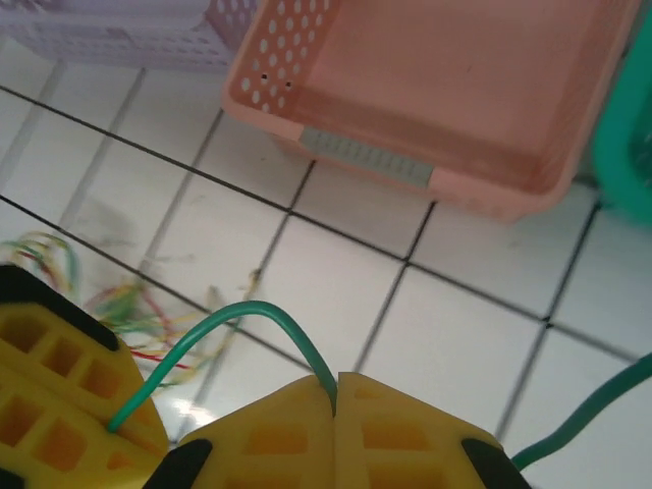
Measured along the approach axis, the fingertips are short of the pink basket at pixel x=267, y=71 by 9.5 in.
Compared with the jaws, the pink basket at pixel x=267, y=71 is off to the left.
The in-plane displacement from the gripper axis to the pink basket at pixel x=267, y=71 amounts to 1.7 in left and 2.3 in up.
